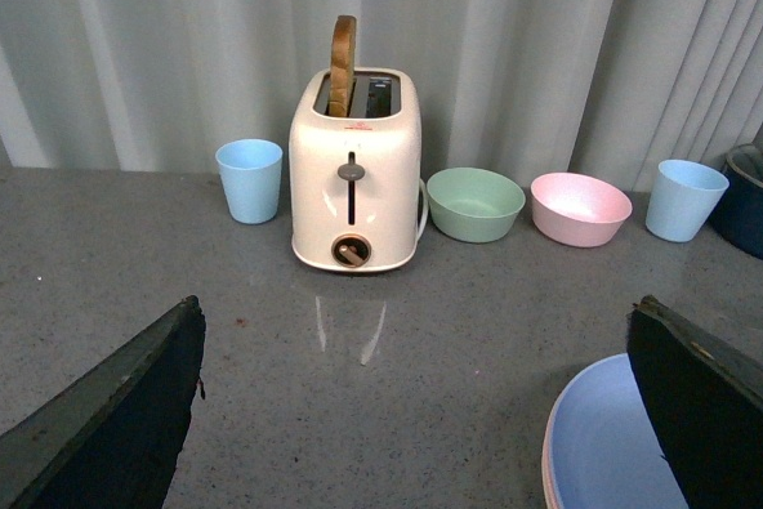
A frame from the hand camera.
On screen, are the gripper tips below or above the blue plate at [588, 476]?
In the image, the gripper tips are above the blue plate at [588, 476].
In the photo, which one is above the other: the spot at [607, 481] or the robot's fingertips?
In the photo, the robot's fingertips are above the spot at [607, 481].
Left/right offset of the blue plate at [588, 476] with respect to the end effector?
For the fingers to line up with the blue plate, the hand should shift 14.4 cm right.
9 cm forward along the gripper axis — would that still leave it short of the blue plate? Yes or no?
Yes
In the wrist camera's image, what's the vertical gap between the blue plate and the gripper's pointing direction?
Seen from the wrist camera, the blue plate sits off the gripper axis vertically, at 26.8 cm down.
